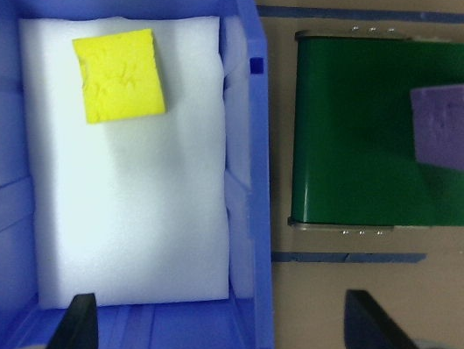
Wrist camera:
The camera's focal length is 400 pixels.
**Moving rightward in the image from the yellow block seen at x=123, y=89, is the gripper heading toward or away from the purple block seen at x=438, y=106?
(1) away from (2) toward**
2

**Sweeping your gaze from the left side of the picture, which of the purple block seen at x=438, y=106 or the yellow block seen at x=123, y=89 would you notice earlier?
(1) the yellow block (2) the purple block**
1

